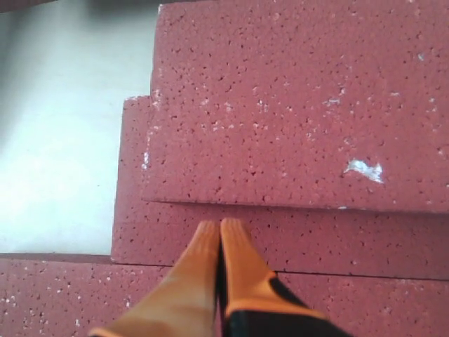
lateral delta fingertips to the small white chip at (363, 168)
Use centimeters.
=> 7 centimeters right
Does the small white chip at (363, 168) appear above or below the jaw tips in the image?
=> above
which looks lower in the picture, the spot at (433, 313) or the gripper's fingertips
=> the spot at (433, 313)
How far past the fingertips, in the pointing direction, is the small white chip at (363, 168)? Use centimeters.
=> roughly 6 centimeters
